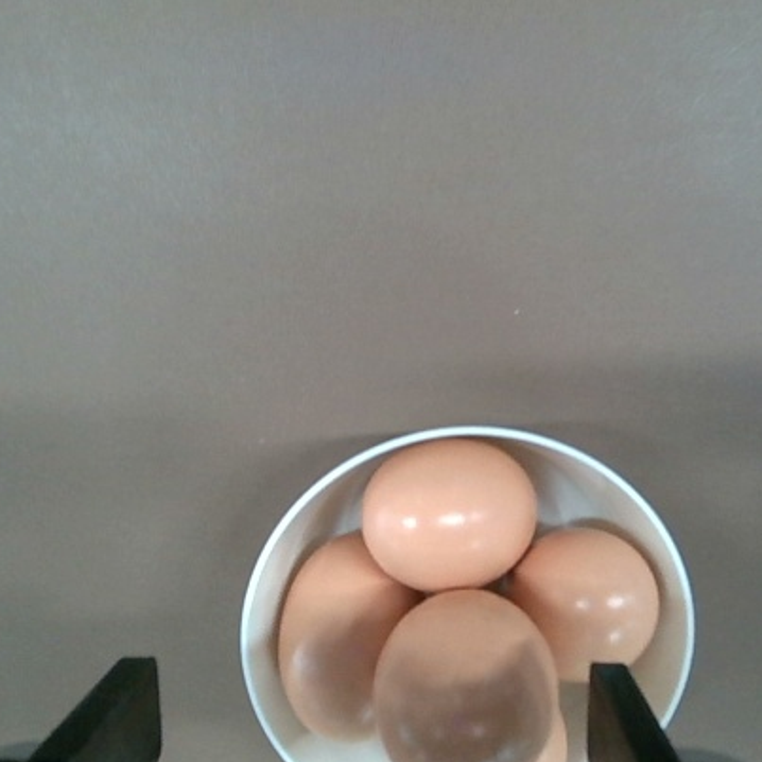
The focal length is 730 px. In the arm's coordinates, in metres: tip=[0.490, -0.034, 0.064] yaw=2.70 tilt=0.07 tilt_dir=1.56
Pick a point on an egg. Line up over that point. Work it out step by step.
Egg: at (467, 681)
Where the gripper would land: (379, 677)
Gap right in the picture ≈ 0.019 m
Gap up in the picture ≈ 0.002 m
Picture right, in the arm's axes = (cos(yaw), sin(yaw)) = (cos(2.70), sin(2.70)) = (-0.904, 0.427)
Picture up, in the arm's axes = (-sin(yaw), cos(yaw)) = (-0.427, -0.904)
Move = gap right * picture right + gap up * picture up = 0.019 * (-0.904, 0.427) + 0.002 * (-0.427, -0.904) = (-0.018, 0.006) m
New position = tip + move = (0.490, -0.034) + (-0.018, 0.006) = (0.472, -0.028) m
Length of the move = sqrt((-0.018)^2 + 0.006^2) = 0.019 m
Lined up before moving (within 0.02 m)? 0.019 < 0.02, so yes
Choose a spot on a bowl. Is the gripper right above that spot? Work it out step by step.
Bowl: at (581, 492)
Where the gripper would land: (379, 677)
Gap right in the picture ≈ 0.053 m
Gap up in the picture ≈ 0.031 m
Picture right, in the arm's axes = (cos(yaw), sin(yaw)) = (cos(2.70), sin(2.70)) = (-0.904, 0.427)
Picture up, in the arm's axes = (-sin(yaw), cos(yaw)) = (-0.427, -0.904)
Move = gap right * picture right + gap up * picture up = 0.053 * (-0.904, 0.427) + 0.031 * (-0.427, -0.904) = (-0.061, -0.005) m
New position = tip + move = (0.490, -0.034) + (-0.061, -0.005) = (0.429, -0.039) m
Length of the move = sqrt((-0.061)^2 + (-0.005)^2) = 0.061 m
Lined up (within 0.02 m)? 0.061 >= 0.02, so no
